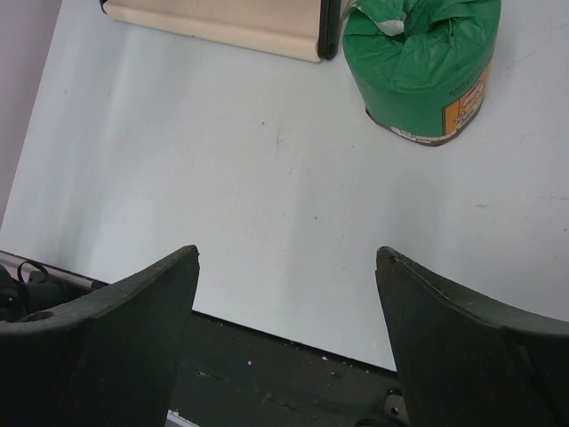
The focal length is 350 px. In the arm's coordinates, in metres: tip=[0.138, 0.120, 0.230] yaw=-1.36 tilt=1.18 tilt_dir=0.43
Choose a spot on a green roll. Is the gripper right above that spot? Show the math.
Green roll: pixel (418, 53)
Going straight down, the gripper lands at: (391, 278)
Offset right in the image: about 0.054 m
Offset up in the image: about 0.148 m
Image right, in the arm's axes = (cos(yaw), sin(yaw)) = (cos(-1.36), sin(-1.36)) = (0.209, -0.978)
Image up, in the arm's axes = (-sin(yaw), cos(yaw)) = (0.978, 0.209)
Move = offset right * image right + offset up * image up = 0.054 * (0.209, -0.978) + 0.148 * (0.978, 0.209) = (0.156, -0.022) m
Goal = tip + move = (0.138, 0.120) + (0.156, -0.022) = (0.294, 0.098) m
Distance to move = sqrt(0.156^2 + (-0.022)^2) = 0.158 m
Lined up (within 0.02 m)? 0.158 >= 0.02, so no
